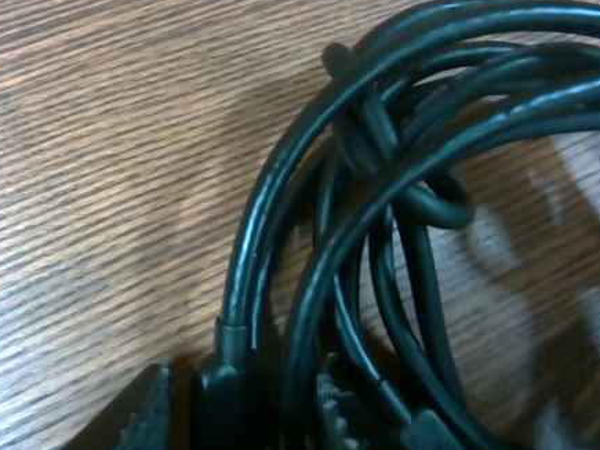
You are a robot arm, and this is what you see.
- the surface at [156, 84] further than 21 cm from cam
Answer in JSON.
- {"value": false}
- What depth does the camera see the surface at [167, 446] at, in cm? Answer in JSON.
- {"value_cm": 9.4}
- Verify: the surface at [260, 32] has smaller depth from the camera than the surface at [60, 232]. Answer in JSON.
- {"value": false}
